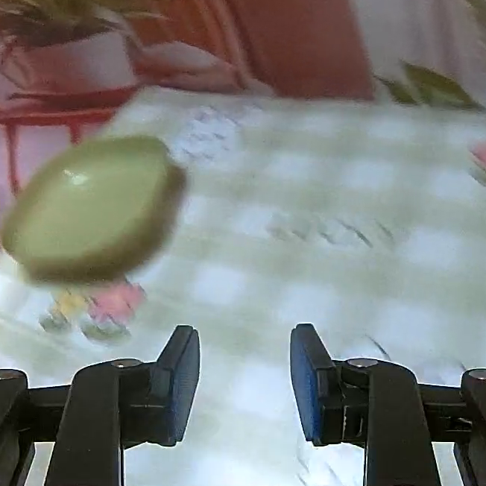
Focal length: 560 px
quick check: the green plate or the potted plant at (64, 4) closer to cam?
the green plate
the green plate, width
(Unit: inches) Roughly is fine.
6 in
